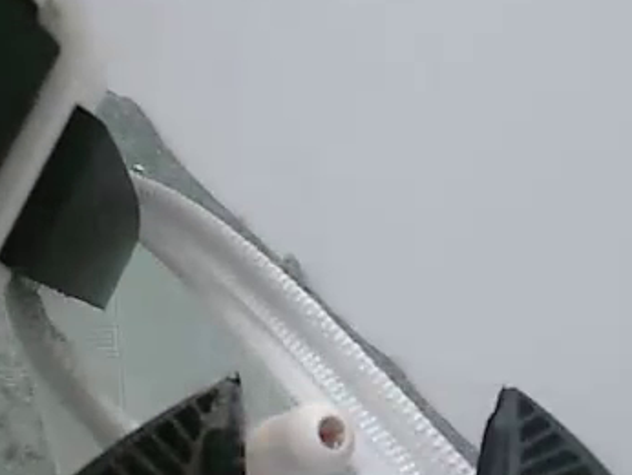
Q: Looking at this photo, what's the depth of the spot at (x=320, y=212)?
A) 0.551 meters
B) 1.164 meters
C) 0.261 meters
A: A
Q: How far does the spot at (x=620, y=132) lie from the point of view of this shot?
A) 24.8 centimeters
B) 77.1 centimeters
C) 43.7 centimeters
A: C
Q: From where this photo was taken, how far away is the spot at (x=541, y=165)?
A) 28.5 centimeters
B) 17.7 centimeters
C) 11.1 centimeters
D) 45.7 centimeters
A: D
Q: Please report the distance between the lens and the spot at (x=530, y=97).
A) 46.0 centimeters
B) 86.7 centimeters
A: A
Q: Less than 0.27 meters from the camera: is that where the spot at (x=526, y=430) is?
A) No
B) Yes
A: B
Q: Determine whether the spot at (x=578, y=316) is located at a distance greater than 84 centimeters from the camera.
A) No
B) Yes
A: A
